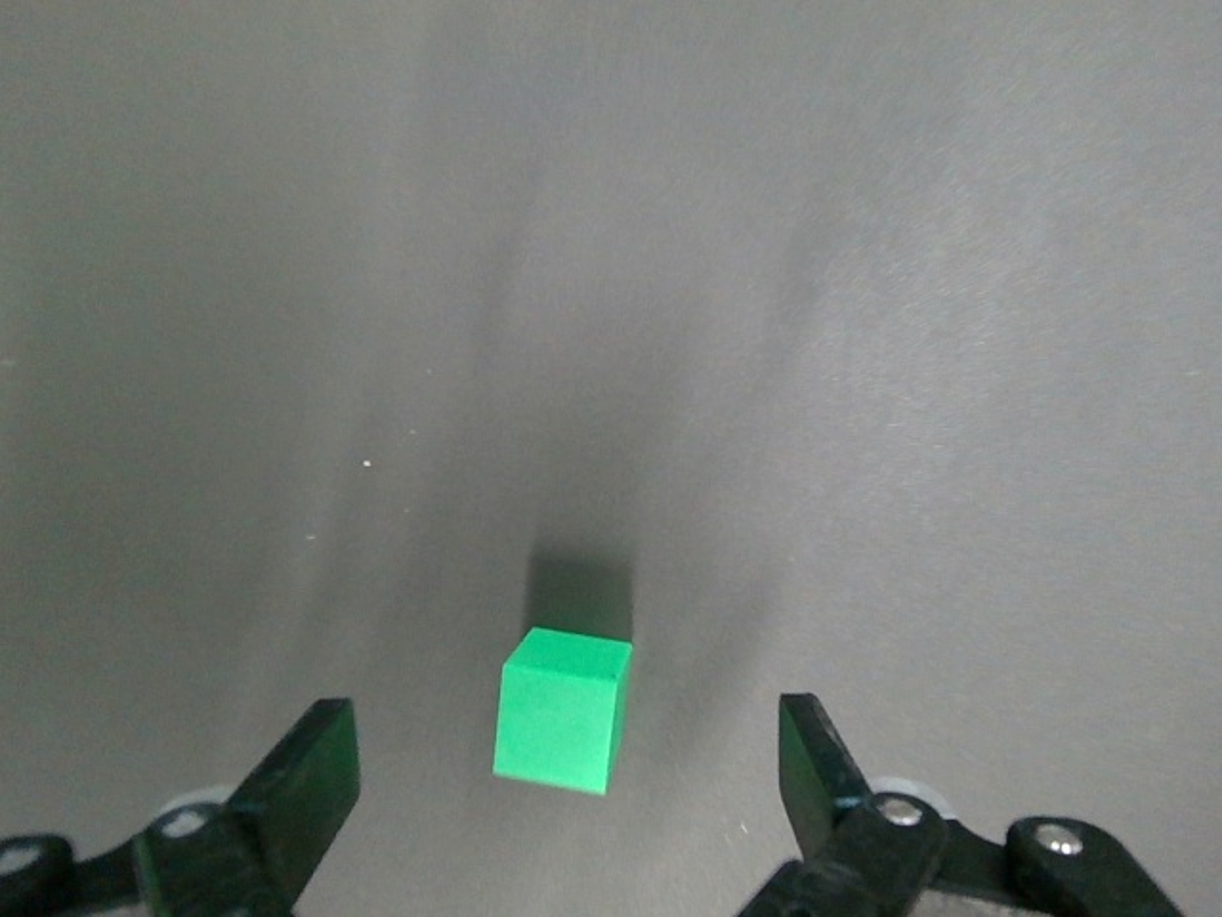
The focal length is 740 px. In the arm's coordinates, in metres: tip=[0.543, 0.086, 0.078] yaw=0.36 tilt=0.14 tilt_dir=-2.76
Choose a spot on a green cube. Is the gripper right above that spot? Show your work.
Green cube: pixel (562, 679)
Where the gripper would land: (614, 649)
Gap right in the picture ≈ -0.013 m
Gap up in the picture ≈ -0.004 m
Picture right, in the arm's axes = (cos(yaw), sin(yaw)) = (cos(0.36), sin(0.36)) = (0.936, 0.352)
Picture up, in the arm's axes = (-sin(yaw), cos(yaw)) = (-0.352, 0.936)
Move = gap right × picture right + gap up × picture up = -0.013 × (0.936, 0.352) + (-0.004) × (-0.352, 0.936) = (-0.011, -0.008) m
Goal = tip + move = (0.543, 0.086) + (-0.011, -0.008) = (0.532, 0.078) m
Length of the move = √((-0.011)² + (-0.008)²) = 0.014 m
Lined up (within 0.02 m)? 0.014 < 0.02, so yes
